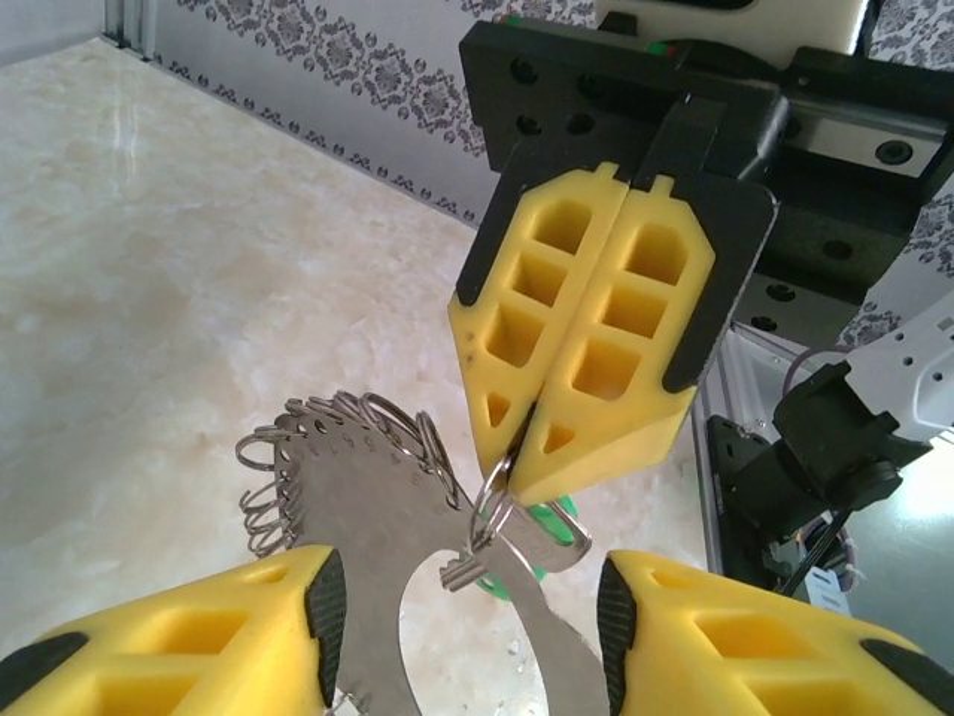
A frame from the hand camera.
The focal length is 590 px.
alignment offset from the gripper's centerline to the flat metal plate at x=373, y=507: 23 millimeters to the left / 20 millimeters down
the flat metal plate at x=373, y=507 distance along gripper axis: 41 millimeters
